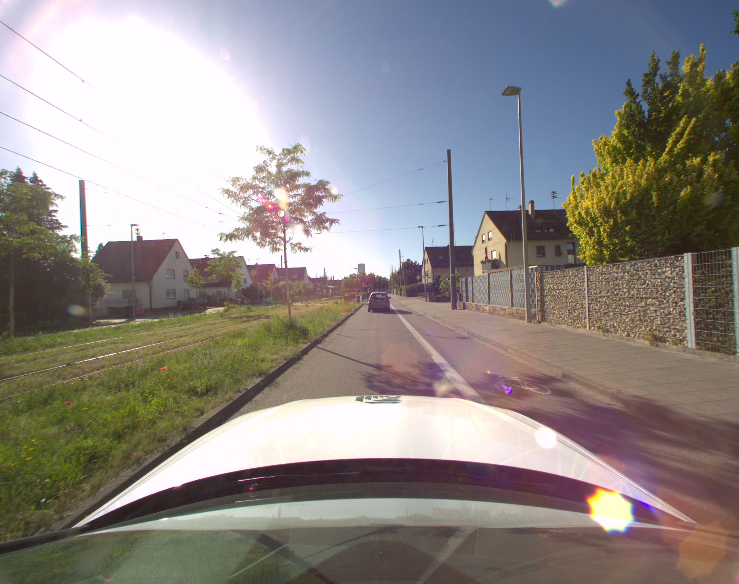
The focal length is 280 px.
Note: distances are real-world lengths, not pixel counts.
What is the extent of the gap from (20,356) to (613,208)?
16.0m

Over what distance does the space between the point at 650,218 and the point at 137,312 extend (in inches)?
1392

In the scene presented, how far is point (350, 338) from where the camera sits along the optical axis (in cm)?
914

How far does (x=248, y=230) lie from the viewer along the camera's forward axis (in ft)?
28.6

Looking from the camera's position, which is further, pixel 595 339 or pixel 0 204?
pixel 0 204

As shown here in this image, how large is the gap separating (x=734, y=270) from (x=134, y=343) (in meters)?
14.1

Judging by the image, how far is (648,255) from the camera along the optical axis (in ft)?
24.2

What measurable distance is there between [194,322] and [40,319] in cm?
1285

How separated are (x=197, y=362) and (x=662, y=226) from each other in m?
11.4

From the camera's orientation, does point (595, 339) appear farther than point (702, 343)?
Yes

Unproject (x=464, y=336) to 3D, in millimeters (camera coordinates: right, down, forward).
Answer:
(3019, 1535, 9267)

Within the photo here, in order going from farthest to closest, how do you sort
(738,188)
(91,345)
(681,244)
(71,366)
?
(91,345) > (681,244) > (738,188) > (71,366)

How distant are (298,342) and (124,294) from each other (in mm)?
39345

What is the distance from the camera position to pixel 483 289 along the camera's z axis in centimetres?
1552

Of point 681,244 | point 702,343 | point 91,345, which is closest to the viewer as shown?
point 702,343

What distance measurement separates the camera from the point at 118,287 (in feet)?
113

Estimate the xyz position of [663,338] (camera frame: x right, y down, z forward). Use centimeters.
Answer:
(602, 98, 576)

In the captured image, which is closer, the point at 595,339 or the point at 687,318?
the point at 687,318

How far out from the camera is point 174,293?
125ft

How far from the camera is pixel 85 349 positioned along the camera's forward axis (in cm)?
793

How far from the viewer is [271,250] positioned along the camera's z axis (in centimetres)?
1080

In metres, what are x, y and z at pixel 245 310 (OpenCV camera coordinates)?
(-10.93, 1.72, 23.38)

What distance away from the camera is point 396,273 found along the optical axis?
248 ft
